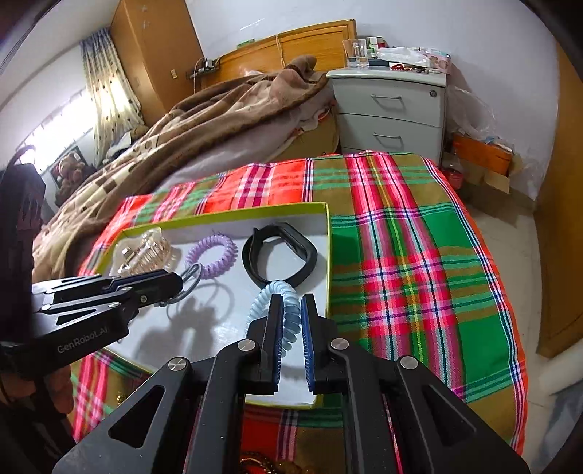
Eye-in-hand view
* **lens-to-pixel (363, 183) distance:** 9.3 in
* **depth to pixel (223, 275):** 7.6 in
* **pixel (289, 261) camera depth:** 7.4 in
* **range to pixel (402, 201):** 8.1 in
